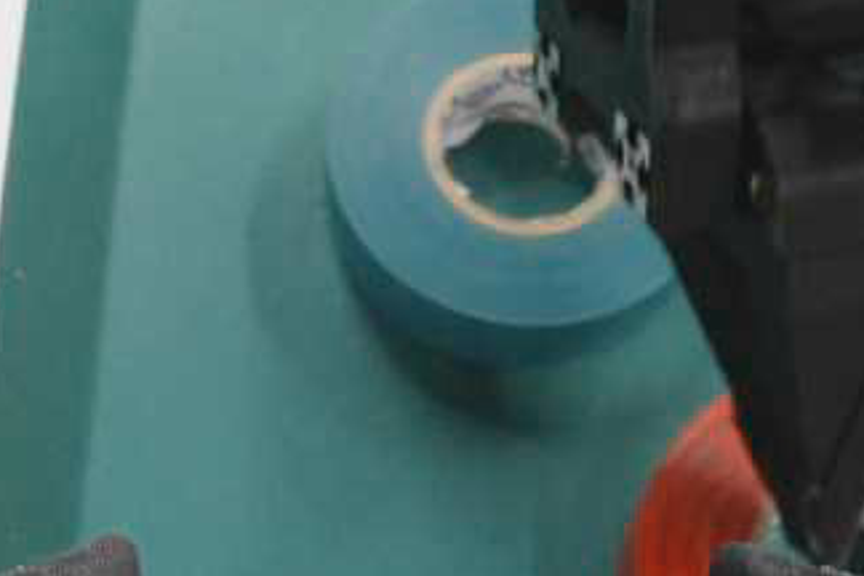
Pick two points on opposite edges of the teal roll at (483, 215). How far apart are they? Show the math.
Actual size ≈ 6.8 cm
Edges: (389, 22), (554, 359)
Apparent size = √((554 - 389)² + (359 - 22)²) = 375 px
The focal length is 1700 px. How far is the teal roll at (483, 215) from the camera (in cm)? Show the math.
Depth = focal length × actual size / apparent size = 1700 × 6.8 / 375 = 30.8 cm
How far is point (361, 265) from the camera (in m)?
0.29
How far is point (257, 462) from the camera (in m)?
0.29
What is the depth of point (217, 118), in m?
0.31
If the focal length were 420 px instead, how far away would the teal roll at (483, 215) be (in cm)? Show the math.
Depth = focal length × actual size / apparent size = 420 × 6.8 / 375 = 7.6 cm
